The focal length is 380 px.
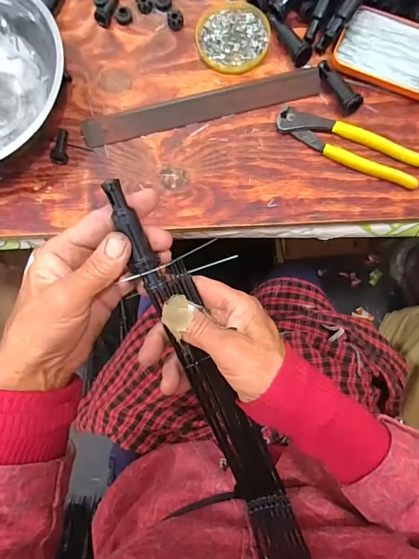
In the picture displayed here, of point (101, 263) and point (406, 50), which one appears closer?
point (101, 263)

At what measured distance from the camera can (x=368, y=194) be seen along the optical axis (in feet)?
1.37

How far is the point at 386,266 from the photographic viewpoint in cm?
113.1

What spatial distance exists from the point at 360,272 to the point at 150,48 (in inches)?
35.11

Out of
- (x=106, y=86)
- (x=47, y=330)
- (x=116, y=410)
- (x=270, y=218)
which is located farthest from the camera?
(x=116, y=410)

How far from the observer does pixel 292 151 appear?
43.4 centimetres

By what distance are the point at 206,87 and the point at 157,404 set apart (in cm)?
39.7

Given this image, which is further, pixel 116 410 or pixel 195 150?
pixel 116 410

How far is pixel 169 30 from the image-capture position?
1.559ft

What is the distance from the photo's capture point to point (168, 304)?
28.1cm

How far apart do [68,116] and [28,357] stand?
1.037 ft

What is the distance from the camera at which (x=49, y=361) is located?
0.888 ft

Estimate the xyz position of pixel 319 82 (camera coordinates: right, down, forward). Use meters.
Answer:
(0.125, -0.221, 0.437)

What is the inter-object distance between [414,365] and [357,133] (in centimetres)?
66.2

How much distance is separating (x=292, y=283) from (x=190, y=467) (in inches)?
12.67

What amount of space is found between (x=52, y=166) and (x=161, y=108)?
0.460 feet

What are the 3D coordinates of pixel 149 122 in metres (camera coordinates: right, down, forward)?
(-0.067, -0.176, 0.444)

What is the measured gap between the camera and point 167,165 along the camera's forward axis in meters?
0.44

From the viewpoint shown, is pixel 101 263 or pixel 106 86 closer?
pixel 101 263

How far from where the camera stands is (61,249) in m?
0.28

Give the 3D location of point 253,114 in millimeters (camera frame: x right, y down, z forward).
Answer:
(51, -187, 444)

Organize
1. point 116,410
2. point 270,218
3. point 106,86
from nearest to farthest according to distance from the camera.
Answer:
point 270,218 < point 106,86 < point 116,410

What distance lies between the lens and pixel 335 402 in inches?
10.64
